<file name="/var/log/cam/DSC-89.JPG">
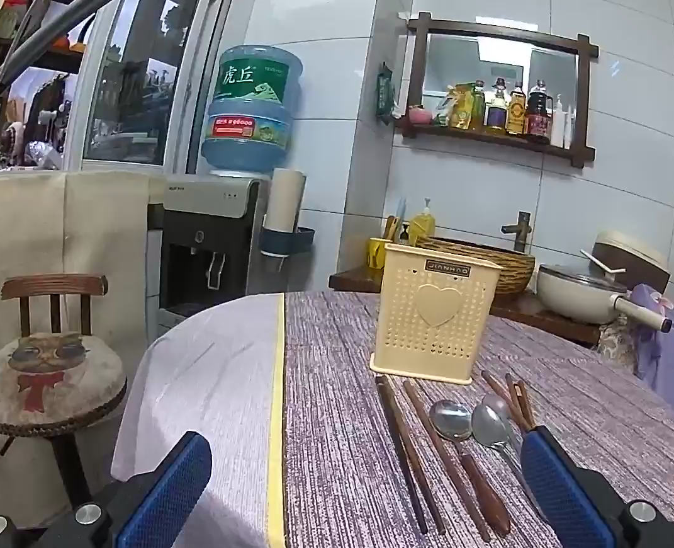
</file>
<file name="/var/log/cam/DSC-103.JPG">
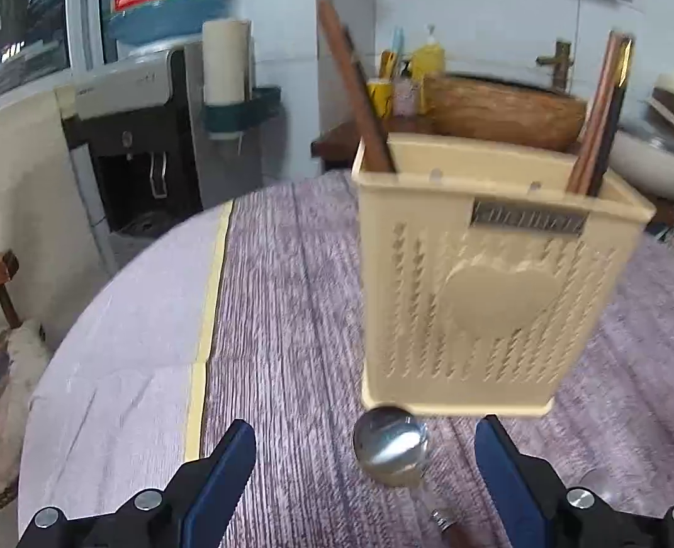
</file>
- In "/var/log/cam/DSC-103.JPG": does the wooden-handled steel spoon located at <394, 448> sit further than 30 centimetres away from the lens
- No.
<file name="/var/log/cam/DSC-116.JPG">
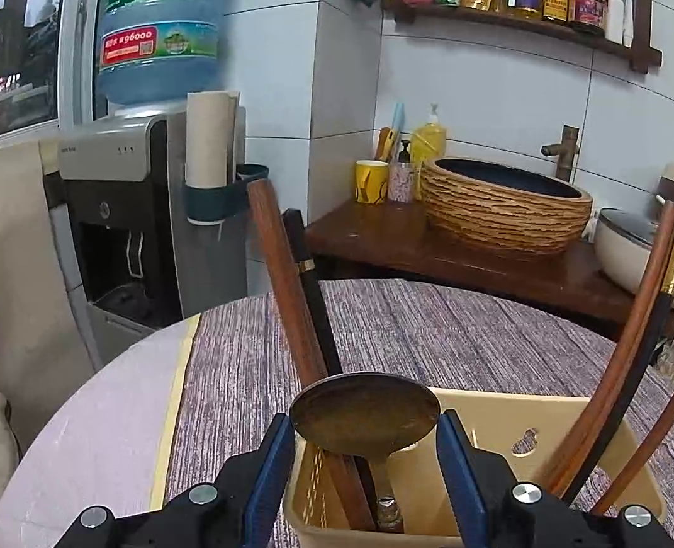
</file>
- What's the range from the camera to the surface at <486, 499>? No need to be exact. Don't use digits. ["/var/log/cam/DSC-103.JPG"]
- Eighteen centimetres.
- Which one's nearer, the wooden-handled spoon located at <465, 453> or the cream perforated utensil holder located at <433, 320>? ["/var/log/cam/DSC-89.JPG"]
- The wooden-handled spoon.
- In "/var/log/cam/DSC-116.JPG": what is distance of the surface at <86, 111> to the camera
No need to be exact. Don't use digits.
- Seventy-three centimetres.
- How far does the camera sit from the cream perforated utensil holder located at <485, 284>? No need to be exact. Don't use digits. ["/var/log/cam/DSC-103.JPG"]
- Seventeen centimetres.
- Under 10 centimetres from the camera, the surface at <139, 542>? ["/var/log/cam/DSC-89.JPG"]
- Yes.
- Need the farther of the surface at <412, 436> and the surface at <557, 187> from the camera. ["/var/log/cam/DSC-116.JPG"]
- The surface at <557, 187>.
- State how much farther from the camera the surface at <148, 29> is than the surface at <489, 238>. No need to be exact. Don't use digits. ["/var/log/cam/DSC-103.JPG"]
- Forty-five centimetres.
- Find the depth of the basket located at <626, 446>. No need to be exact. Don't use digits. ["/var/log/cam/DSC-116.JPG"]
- Twelve centimetres.
